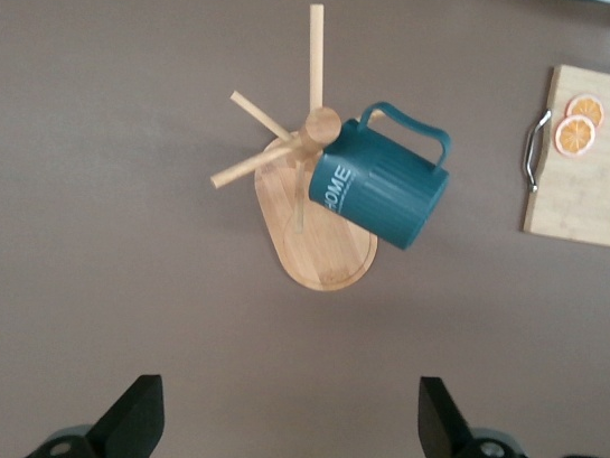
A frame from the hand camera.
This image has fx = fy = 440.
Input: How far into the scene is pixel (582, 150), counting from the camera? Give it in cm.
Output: 60.4
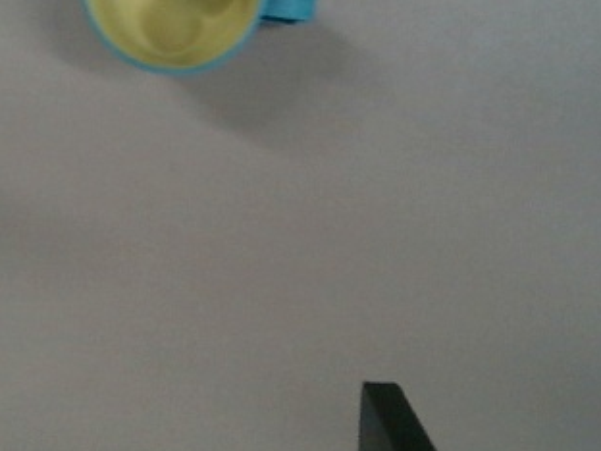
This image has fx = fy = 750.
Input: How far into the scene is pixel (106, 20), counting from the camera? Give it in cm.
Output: 32.2
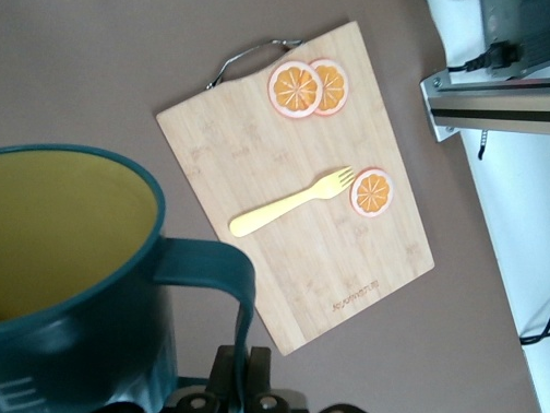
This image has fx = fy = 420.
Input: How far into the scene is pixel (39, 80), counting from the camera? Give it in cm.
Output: 40.2
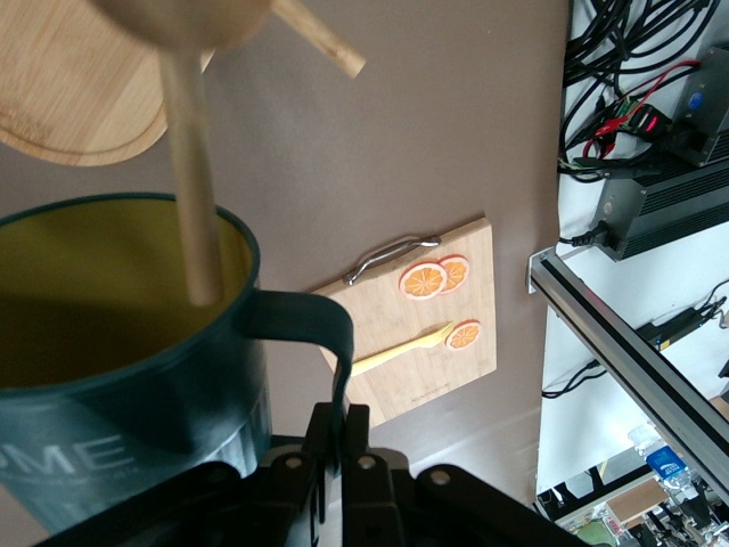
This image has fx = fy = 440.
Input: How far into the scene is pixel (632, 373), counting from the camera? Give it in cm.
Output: 47.2
